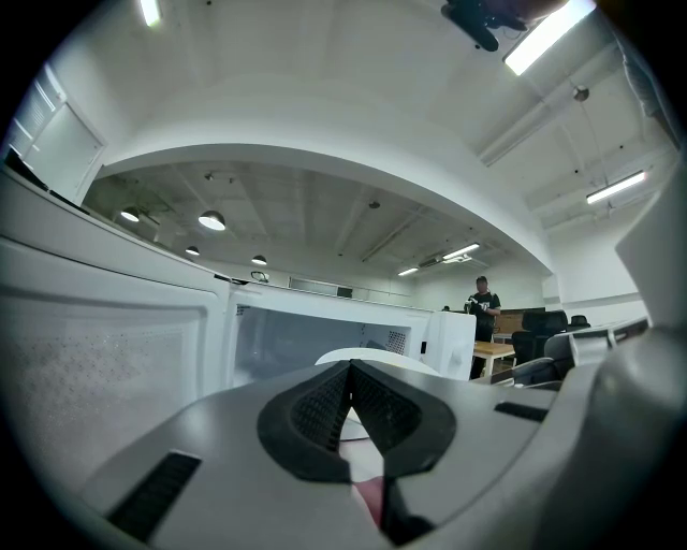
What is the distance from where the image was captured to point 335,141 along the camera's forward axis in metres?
1.163

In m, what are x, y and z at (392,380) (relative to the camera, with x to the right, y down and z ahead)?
(0.024, 0.053, 0.073)

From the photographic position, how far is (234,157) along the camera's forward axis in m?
1.083

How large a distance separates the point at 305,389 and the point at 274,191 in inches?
154.39

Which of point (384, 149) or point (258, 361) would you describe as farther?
point (384, 149)

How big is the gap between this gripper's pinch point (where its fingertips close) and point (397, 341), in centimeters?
21.6

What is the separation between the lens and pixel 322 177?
2.706 m

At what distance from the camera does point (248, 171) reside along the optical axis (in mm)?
2510

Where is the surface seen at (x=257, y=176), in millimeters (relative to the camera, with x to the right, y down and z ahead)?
(-1763, -2009, 2664)

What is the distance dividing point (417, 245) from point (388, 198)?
1.983 m

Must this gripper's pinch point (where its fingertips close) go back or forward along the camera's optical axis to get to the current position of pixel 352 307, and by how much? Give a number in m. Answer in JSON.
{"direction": "forward", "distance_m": 0.128}

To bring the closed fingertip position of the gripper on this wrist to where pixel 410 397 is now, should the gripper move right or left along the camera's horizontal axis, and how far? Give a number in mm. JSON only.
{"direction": "right", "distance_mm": 19}

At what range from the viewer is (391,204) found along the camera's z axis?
10.225ft

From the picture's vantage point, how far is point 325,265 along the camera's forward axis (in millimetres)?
5386

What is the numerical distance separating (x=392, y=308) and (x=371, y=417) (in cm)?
19.0

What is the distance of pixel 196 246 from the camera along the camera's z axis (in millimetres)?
4444

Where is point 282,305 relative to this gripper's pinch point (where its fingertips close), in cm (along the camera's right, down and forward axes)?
(-9.5, -1.5, 10.2)

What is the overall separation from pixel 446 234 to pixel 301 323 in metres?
4.305

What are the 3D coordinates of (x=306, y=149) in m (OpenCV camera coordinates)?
(-0.317, -1.025, 1.077)

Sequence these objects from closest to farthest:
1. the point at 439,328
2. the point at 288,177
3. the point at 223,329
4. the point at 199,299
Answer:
the point at 199,299
the point at 223,329
the point at 439,328
the point at 288,177

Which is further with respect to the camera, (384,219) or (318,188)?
(384,219)

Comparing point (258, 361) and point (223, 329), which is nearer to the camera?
point (223, 329)

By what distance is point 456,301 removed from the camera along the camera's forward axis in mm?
4447

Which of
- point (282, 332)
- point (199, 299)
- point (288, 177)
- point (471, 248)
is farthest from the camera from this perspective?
point (471, 248)

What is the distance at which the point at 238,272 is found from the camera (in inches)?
188.76

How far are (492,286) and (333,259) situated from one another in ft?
16.200

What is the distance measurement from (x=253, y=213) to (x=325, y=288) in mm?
3208
